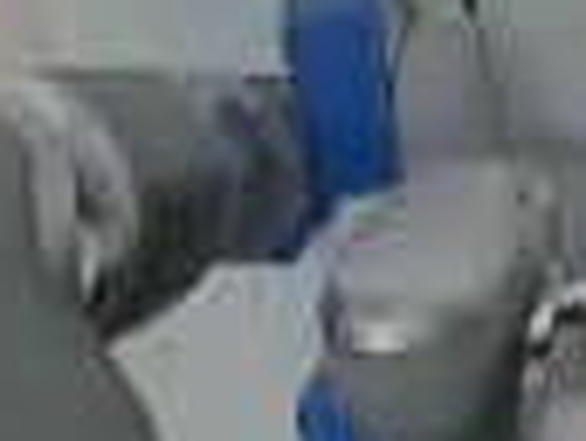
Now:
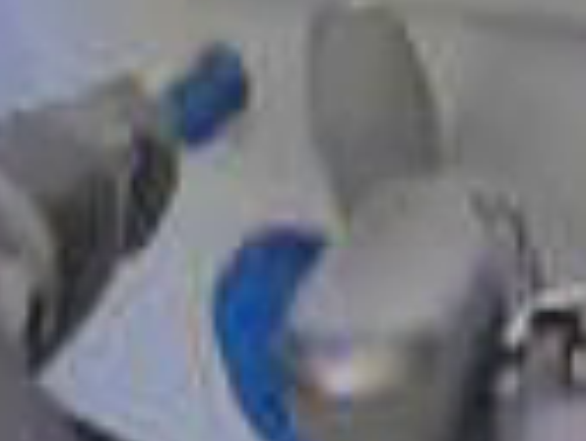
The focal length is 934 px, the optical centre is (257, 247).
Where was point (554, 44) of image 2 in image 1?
out of view
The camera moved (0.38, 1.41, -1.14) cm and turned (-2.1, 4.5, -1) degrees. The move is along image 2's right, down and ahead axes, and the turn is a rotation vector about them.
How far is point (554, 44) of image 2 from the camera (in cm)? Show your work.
Same point in image 1: out of view, so can't triangulate
Estimated depth: about 14.9 cm
